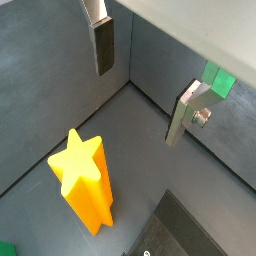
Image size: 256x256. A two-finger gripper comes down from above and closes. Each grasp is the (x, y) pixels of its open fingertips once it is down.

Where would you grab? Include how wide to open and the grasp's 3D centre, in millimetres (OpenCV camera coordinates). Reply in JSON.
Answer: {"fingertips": [[53, 198], [113, 151]], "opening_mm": 74, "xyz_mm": [-44, 37, 174]}

